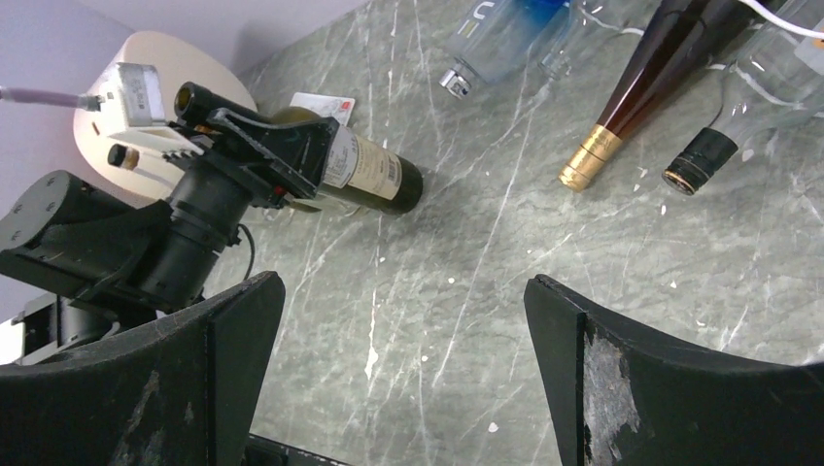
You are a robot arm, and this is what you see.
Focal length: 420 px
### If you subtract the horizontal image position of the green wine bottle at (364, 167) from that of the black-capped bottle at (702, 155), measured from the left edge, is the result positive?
yes

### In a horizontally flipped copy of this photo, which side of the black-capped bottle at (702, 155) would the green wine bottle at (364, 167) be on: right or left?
right

